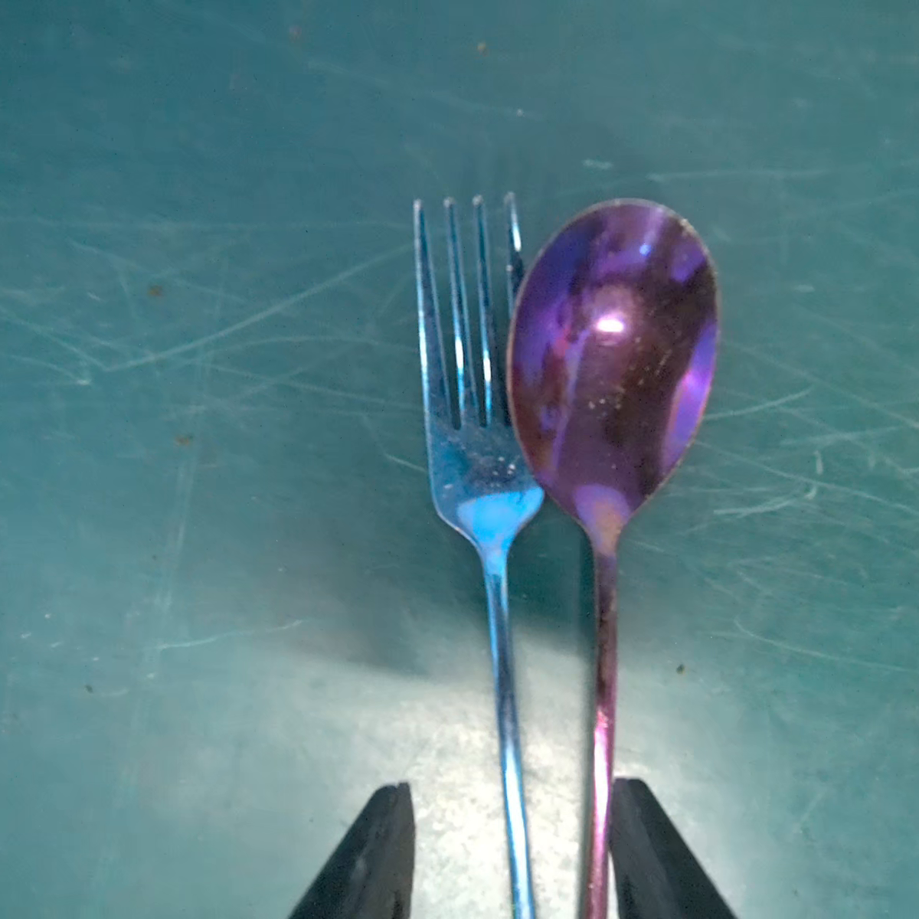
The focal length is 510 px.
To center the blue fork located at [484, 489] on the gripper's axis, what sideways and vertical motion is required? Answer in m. The gripper should go 0.006 meters left and 0.040 meters up.
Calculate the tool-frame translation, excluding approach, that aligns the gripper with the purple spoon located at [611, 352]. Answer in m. You'd move 0.018 meters right and 0.066 meters up.
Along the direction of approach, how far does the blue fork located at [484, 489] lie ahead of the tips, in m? 0.033 meters ahead.
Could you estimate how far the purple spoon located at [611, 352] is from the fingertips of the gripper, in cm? Close to 7.7 centimeters.
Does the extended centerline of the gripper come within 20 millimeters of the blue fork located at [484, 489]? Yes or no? no
